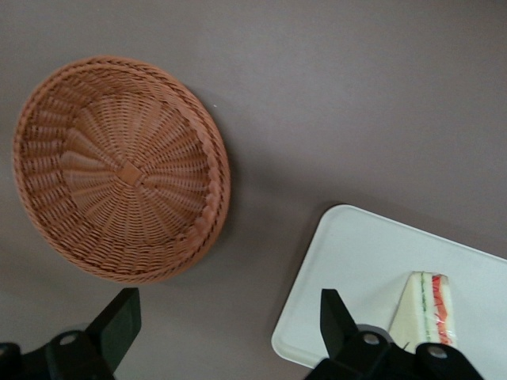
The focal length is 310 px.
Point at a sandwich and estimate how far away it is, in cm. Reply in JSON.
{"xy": [428, 313], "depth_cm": 40.2}
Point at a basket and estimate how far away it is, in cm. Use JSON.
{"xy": [119, 169], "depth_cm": 43.3}
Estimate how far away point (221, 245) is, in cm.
45.6
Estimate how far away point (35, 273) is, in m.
0.51
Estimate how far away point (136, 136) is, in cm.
41.8
